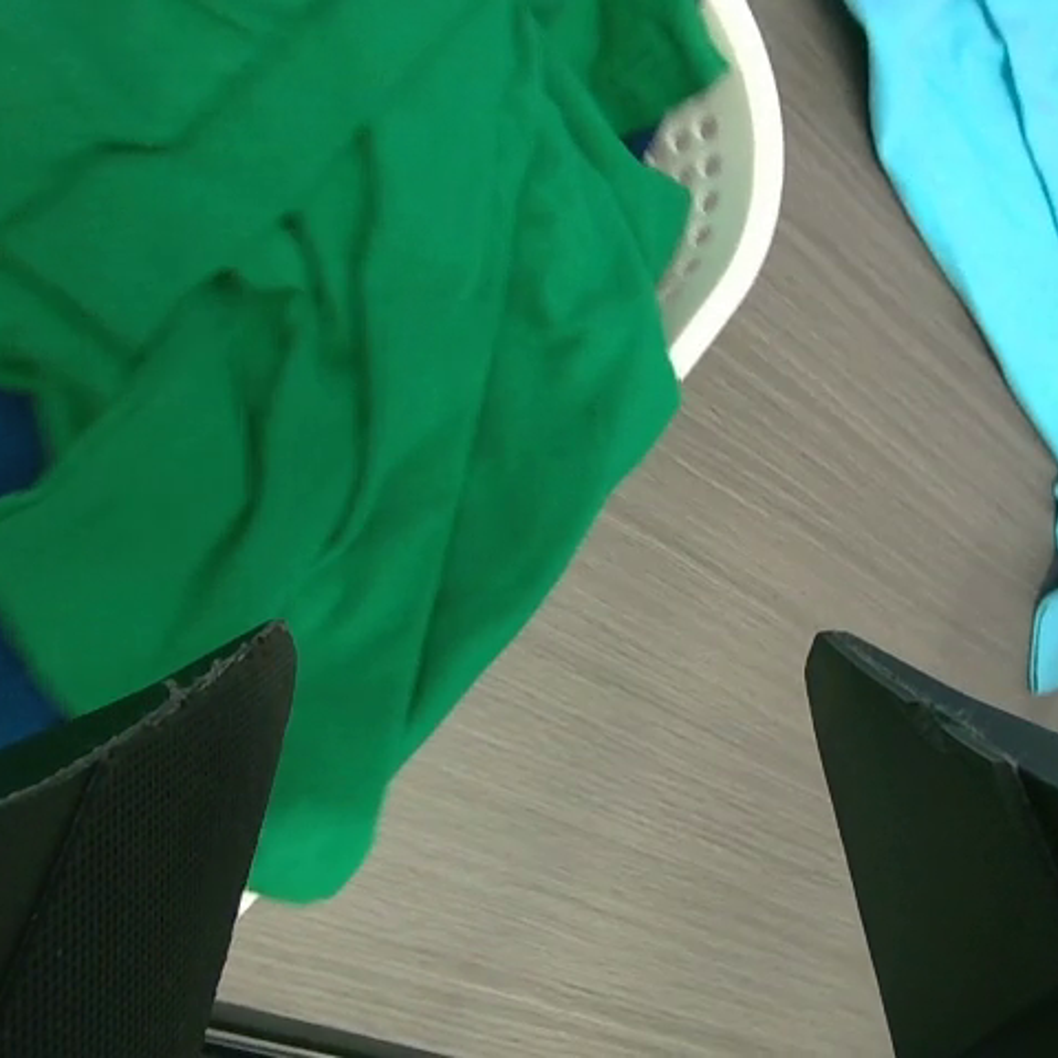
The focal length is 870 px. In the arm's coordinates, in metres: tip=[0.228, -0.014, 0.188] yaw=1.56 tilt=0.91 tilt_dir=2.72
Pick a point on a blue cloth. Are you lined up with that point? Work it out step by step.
Blue cloth: at (1032, 153)
Where the gripper would land, going straight down: (425, 588)
Gap right in the picture ≈ 0.361 m
Gap up in the picture ≈ 0.195 m
Picture right, in the arm's axes = (cos(yaw), sin(yaw)) = (cos(1.56), sin(1.56)) = (0.011, 1.000)
Picture up, in the arm's axes = (-sin(yaw), cos(yaw)) = (-1.000, 0.011)
Move = gap right · picture right + gap up · picture up = 0.361 · (0.011, 1.000) + 0.195 · (-1.000, 0.011) = (-0.191, 0.363) m
New position = tip + move = (0.228, -0.014) + (-0.191, 0.363) = (0.037, 0.349) m
Length of the move = √((-0.191)² + 0.363²) = 0.410 m
Lined up (within 0.02 m)? 0.410 ≥ 0.02, so no
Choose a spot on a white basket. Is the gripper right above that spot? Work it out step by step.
White basket: at (719, 144)
Where the gripper would land, going straight down: (425, 588)
Gap right in the picture ≈ 0.110 m
Gap up in the picture ≈ 0.135 m
Picture right, in the arm's axes = (cos(yaw), sin(yaw)) = (cos(1.56), sin(1.56)) = (0.011, 1.000)
Picture up, in the arm's axes = (-sin(yaw), cos(yaw)) = (-1.000, 0.011)
Move = gap right · picture right + gap up · picture up = 0.110 · (0.011, 1.000) + 0.135 · (-1.000, 0.011) = (-0.134, 0.111) m
New position = tip + move = (0.228, -0.014) + (-0.134, 0.111) = (0.094, 0.097) m
Length of the move = √((-0.134)² + 0.111²) = 0.174 m
Lined up (within 0.02 m)? 0.174 ≥ 0.02, so no
